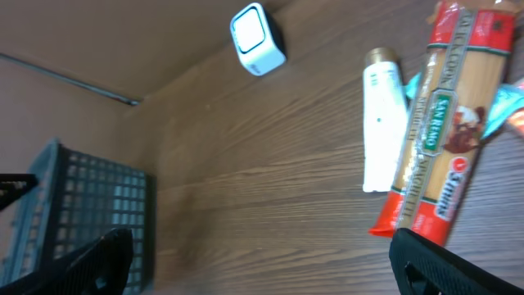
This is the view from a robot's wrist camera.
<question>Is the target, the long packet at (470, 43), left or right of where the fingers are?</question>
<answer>right</answer>
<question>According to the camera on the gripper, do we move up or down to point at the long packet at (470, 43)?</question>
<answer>up</answer>
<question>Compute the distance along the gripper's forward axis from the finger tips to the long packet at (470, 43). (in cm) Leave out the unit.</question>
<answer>25.2</answer>
